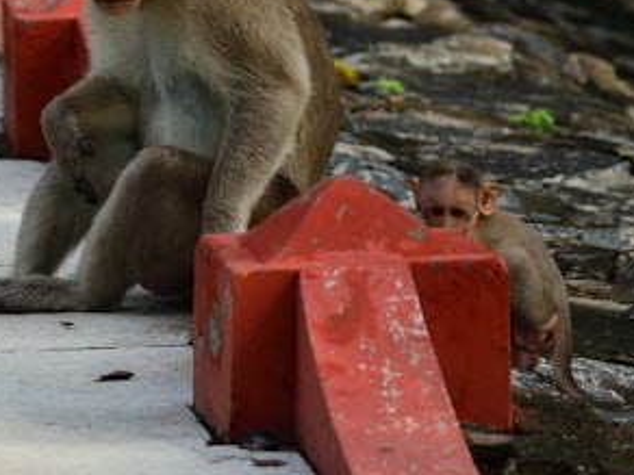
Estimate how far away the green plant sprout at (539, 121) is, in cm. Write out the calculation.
Opposite edges: (516, 111), (564, 131)
Physical size: about 16.9 cm
Apparent size = sqrt((564 - 516)^2 + (131 - 111)^2) = 52 px
Focal length: about 5900 px
Distance from the camera = focal length * physical size / apparent size = 5900 * 16.9 / 52 = 1917.5 cm
